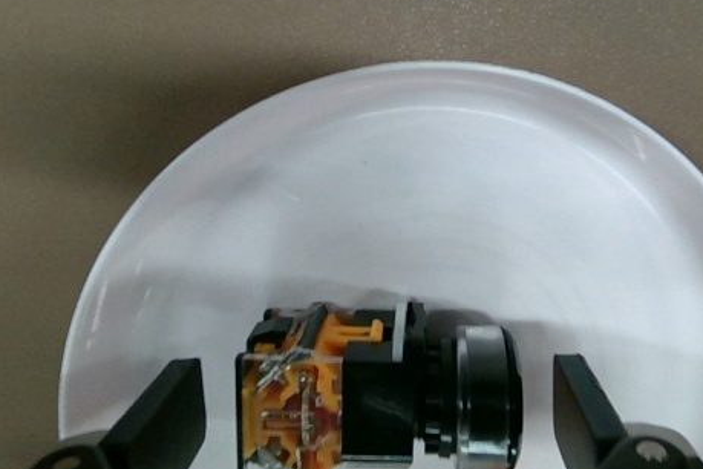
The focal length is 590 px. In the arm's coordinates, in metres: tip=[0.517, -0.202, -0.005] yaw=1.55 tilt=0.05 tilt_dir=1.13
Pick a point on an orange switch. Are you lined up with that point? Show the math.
Orange switch: at (377, 397)
Where the gripper would land: (377, 366)
Offset right in the image ~ 0.000 m
Offset up in the image ~ 0.005 m (measured in the arm's xy plane; from this camera angle, the point appears below the landing spot)
Image right, in the arm's axes = (cos(yaw), sin(yaw)) = (cos(1.55), sin(1.55)) = (0.021, 1.000)
Image up, in the arm's axes = (-sin(yaw), cos(yaw)) = (-1.000, 0.021)
Move = offset right * image right + offset up * image up = 0.000 * (0.021, 1.000) + 0.005 * (-1.000, 0.021) = (-0.005, 0.000) m
Target = tip + move = (0.517, -0.202) + (-0.005, 0.000) = (0.512, -0.202) m
Distance to move = sqrt((-0.005)**2 + 0.000**2) = 0.005 m
Lined up (within 0.02 m)? 0.005 < 0.02, so yes
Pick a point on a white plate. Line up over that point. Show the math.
White plate: at (429, 178)
Where the gripper would land: (377, 366)
Offset right in the image ~ 0.015 m
Offset up in the image ~ 0.053 m
Image right, in the arm's axes = (cos(yaw), sin(yaw)) = (cos(1.55), sin(1.55)) = (0.021, 1.000)
Image up, in the arm's axes = (-sin(yaw), cos(yaw)) = (-1.000, 0.021)
Move = offset right * image right + offset up * image up = 0.015 * (0.021, 1.000) + 0.053 * (-1.000, 0.021) = (-0.053, 0.016) m
Target = tip + move = (0.517, -0.202) + (-0.053, 0.016) = (0.464, -0.186) m
Distance to move = sqrt((-0.053)**2 + 0.016**2) = 0.055 m
Lined up to begin with (within 0.02 m)? 0.055 >= 0.02, so no
